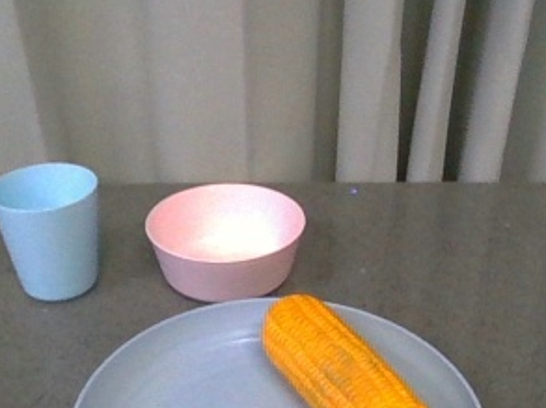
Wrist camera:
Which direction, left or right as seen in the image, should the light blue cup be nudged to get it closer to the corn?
right

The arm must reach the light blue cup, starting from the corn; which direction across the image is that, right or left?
left

